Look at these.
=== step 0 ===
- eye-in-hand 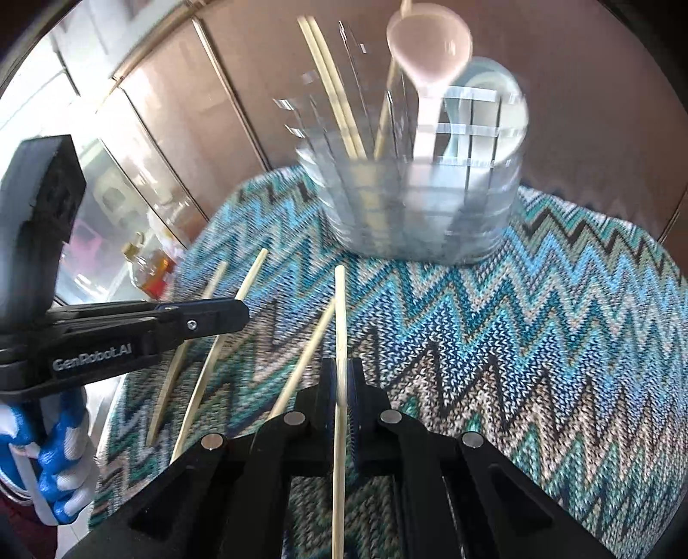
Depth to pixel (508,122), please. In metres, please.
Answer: 0.095 metres
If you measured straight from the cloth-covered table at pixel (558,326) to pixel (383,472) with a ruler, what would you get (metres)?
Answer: 0.158 metres
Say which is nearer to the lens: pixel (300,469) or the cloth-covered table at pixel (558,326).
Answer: Pixel (300,469)
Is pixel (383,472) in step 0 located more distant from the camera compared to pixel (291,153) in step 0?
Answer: No
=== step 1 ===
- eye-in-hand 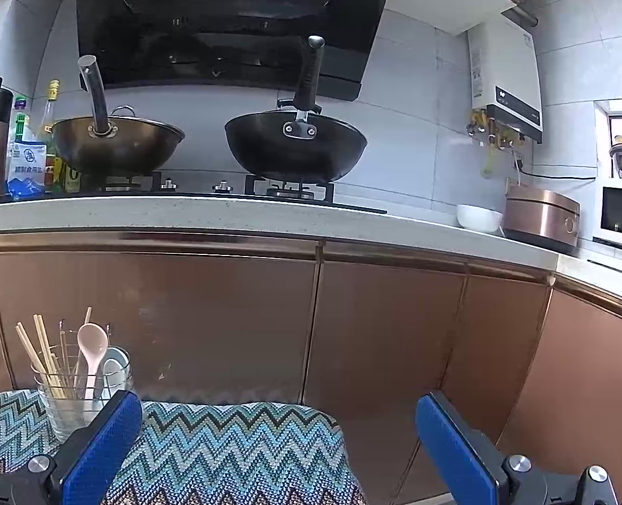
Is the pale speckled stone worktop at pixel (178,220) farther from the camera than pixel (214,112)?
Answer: No
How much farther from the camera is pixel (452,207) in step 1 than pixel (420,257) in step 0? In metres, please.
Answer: 0.998 metres
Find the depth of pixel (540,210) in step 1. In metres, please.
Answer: 0.925 metres
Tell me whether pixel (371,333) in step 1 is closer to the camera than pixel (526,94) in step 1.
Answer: Yes
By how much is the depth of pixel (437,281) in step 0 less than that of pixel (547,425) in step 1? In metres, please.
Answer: 0.378 metres
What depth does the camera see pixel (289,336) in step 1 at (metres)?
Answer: 0.504 metres
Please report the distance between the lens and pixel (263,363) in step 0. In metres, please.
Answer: 0.176 metres
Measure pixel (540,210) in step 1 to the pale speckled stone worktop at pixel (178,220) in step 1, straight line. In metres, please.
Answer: 1.099 metres
